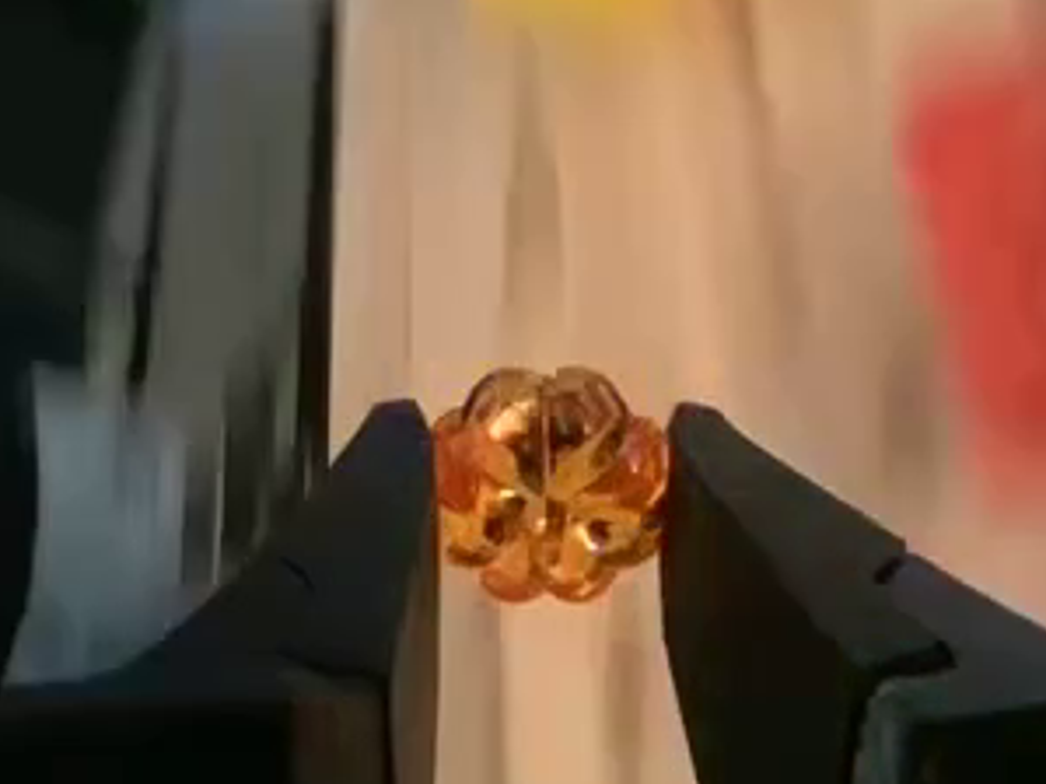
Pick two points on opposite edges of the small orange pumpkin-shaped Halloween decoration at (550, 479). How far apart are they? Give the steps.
Physical span ≈ 2.0 cm
Opposite edges: (550, 372), (550, 596)
Span in the image = 596 − 372 = 224 px
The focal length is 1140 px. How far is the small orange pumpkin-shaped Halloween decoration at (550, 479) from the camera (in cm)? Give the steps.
Depth = focal length × physical span / span in the image = 1140 × 2.0 / 224 = 10.2 cm
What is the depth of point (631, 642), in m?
0.354
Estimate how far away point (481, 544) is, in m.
0.101
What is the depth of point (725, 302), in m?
0.376
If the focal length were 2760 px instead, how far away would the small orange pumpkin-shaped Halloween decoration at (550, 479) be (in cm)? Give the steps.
Depth = focal length × physical span / span in the image = 2760 × 2.0 / 224 = 24.6 cm
